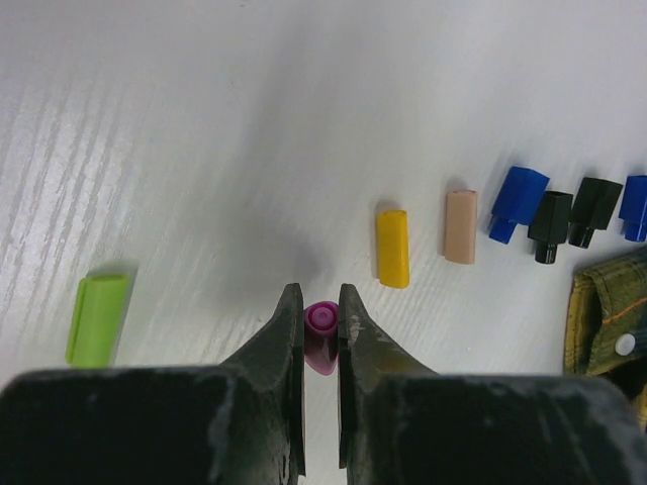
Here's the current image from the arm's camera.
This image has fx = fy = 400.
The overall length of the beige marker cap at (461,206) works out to 0.031 metres.
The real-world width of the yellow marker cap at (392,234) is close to 0.012 metres.
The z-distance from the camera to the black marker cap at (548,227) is 0.178 metres.
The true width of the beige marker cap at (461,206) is 0.012 metres.
